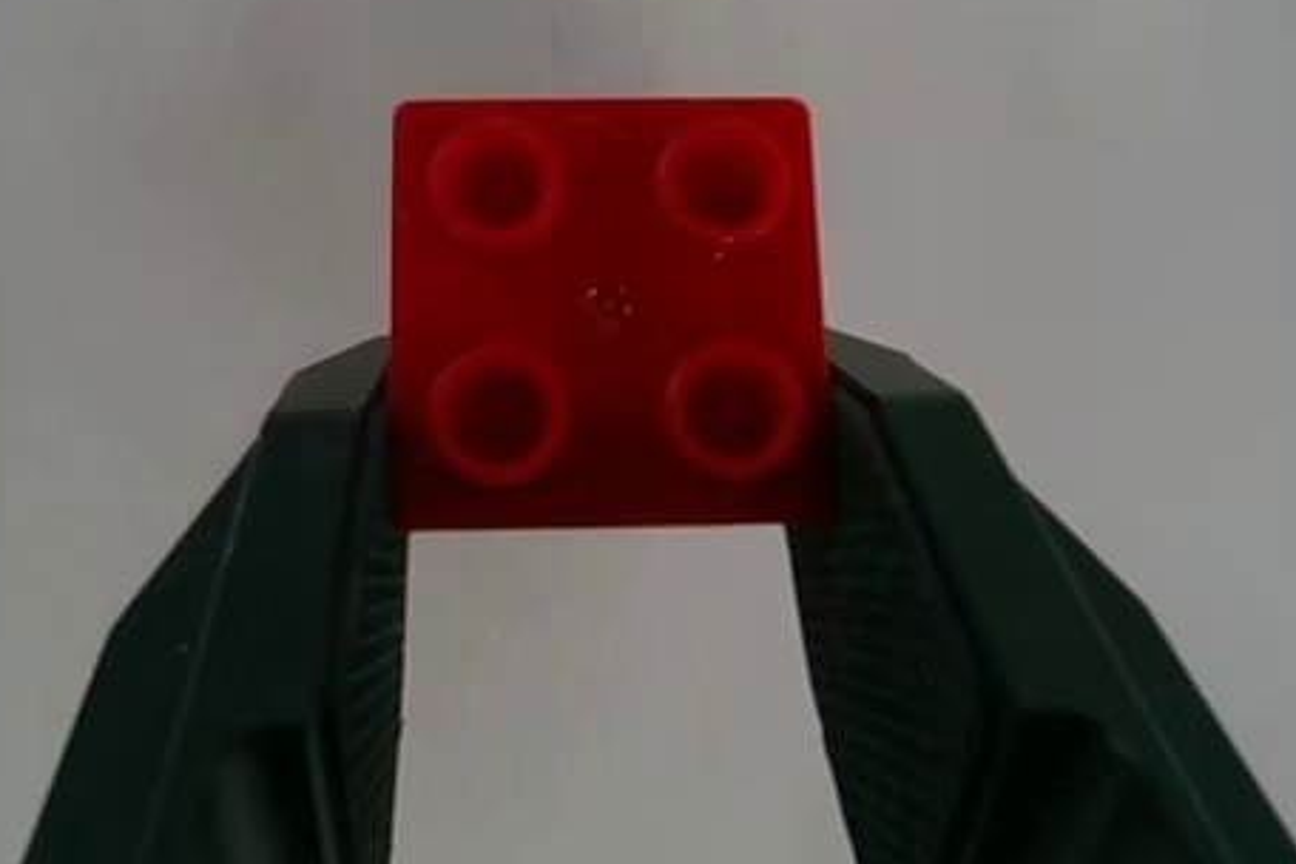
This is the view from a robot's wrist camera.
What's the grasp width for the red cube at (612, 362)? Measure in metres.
0.031 m.
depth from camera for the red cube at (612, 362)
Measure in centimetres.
8.1 cm.
